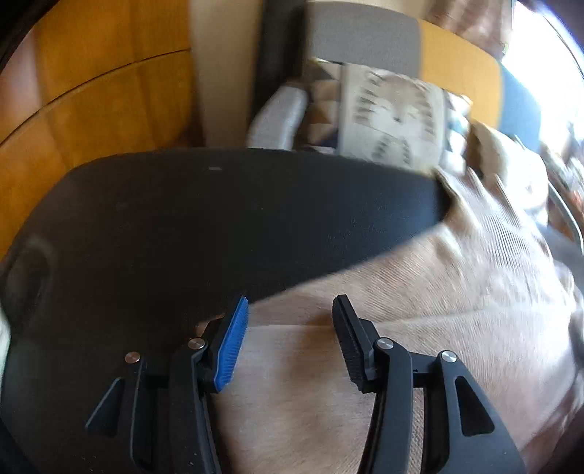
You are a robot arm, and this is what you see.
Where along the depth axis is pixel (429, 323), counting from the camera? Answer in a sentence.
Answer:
It's roughly 109 millimetres from the lens.
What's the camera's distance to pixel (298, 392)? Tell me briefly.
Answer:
Looks like 89 millimetres.
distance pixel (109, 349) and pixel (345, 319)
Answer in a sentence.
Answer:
It's about 151 millimetres.
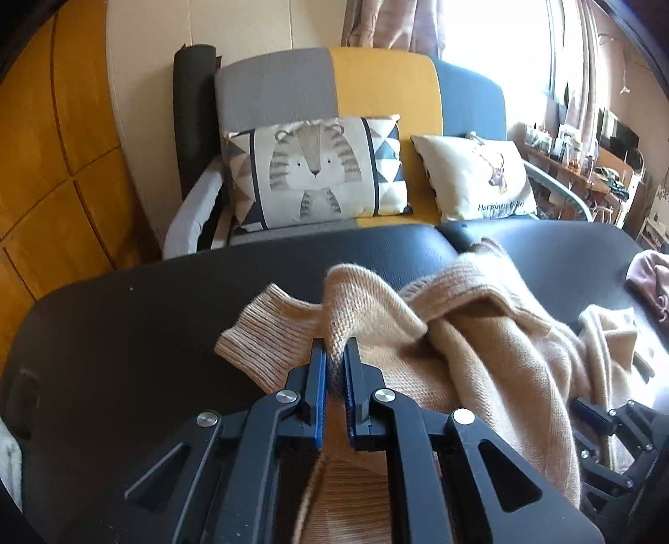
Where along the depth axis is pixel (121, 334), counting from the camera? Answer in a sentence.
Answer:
It's roughly 233 millimetres from the lens.
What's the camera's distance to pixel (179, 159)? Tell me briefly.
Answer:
Looks like 720 millimetres.
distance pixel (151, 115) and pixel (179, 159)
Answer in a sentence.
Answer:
It's about 316 millimetres.
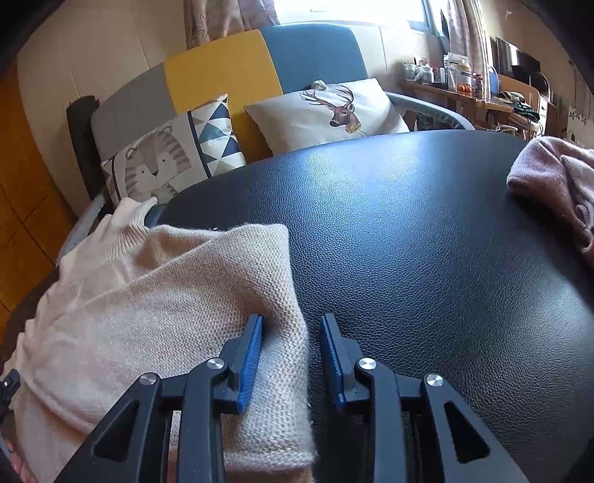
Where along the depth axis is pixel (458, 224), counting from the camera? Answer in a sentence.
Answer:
It's roughly 166 millimetres from the lens.
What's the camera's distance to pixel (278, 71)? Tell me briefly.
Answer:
Looks like 605 millimetres.
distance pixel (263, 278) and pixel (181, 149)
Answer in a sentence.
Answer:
It's about 651 millimetres.
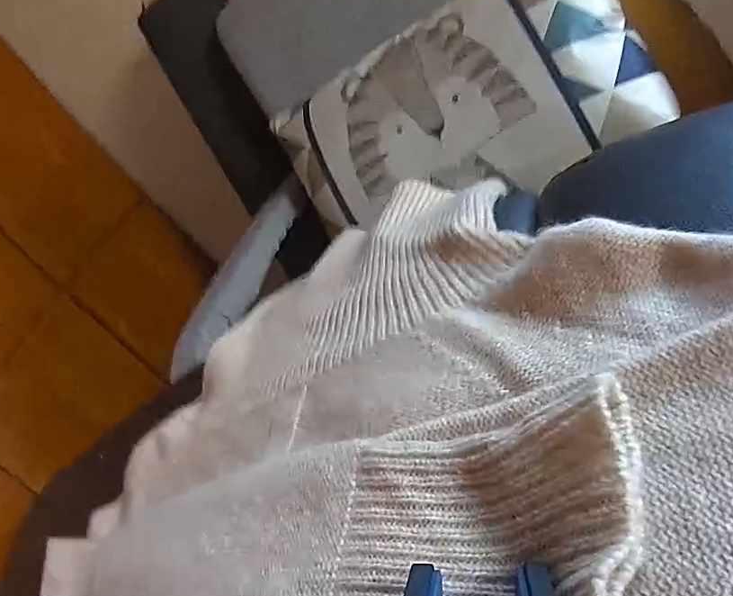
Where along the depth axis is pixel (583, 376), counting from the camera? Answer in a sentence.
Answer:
It's roughly 133 millimetres from the lens.
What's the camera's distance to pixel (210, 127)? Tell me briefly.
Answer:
Looks like 981 millimetres.
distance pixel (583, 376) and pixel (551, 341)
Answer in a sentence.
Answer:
It's about 25 millimetres.
